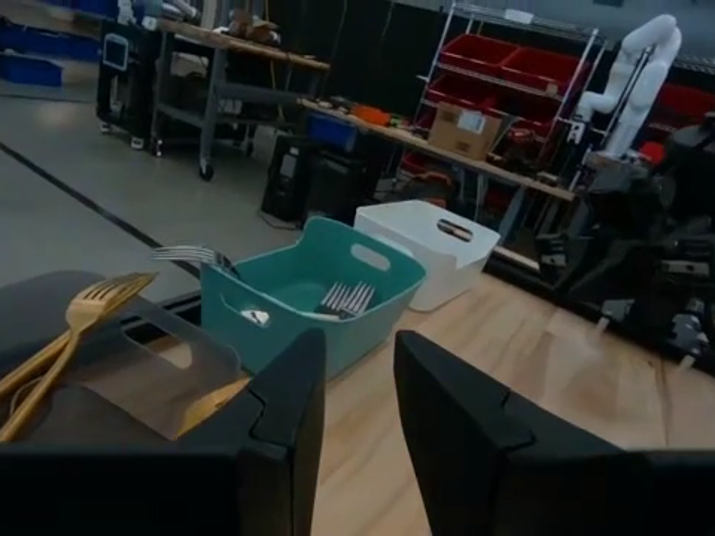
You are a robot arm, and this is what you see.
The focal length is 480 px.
Which is closer: pixel column 618, row 259, pixel column 438, row 142?
1) pixel column 438, row 142 2) pixel column 618, row 259
2) pixel column 618, row 259
Pick the nearer of pixel column 100, row 249 and pixel column 157, row 389.
1) pixel column 100, row 249 2) pixel column 157, row 389
2) pixel column 157, row 389
Would you say pixel column 240, row 234 is behind pixel column 609, row 76, depth-wise, from the camera's view?
1) No 2) Yes
2) Yes
Estimate how far from the lens pixel column 279, row 259 is.
1) 0.49 meters 2) 0.29 meters 3) 0.17 meters
1) 0.49 meters
